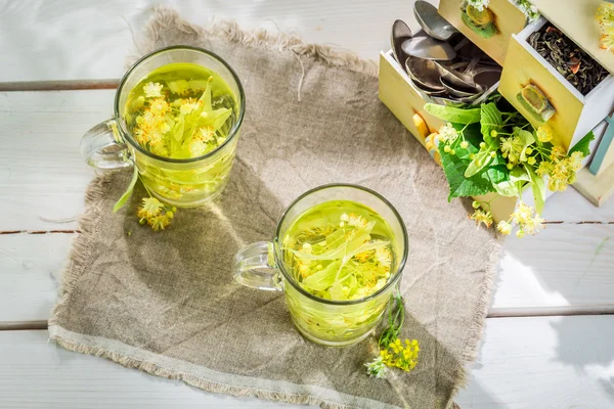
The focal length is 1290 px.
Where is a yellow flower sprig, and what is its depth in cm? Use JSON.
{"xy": [394, 344], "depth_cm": 84.5}
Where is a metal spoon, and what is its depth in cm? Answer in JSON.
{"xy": [428, 48], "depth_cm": 84.9}
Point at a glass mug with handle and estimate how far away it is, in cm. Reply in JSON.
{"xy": [331, 262], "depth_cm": 80.6}
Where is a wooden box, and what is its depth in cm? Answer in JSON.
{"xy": [412, 105], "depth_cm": 87.4}
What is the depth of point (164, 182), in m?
0.856
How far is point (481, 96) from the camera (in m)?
0.830
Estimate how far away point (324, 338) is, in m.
0.841
